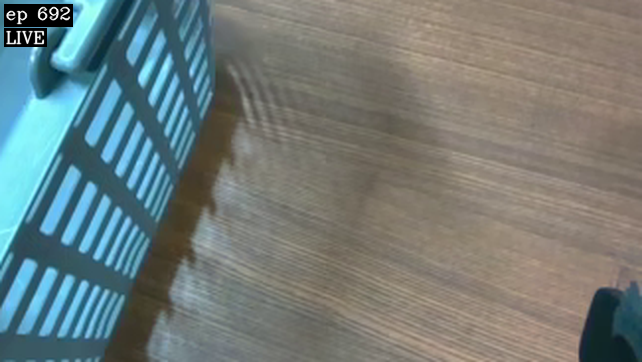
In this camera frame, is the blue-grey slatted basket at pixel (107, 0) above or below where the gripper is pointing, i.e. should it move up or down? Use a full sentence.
To point straight at the blue-grey slatted basket at pixel (107, 0), the robot's hand shifts in its camera picture up.
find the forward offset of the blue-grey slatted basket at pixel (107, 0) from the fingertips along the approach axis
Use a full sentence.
The approach-axis offset between the TCP and the blue-grey slatted basket at pixel (107, 0) is 10.9cm.
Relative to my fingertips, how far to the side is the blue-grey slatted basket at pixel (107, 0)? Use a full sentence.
For the fingers to line up with the blue-grey slatted basket at pixel (107, 0), the hand should shift 4.5cm to the left.
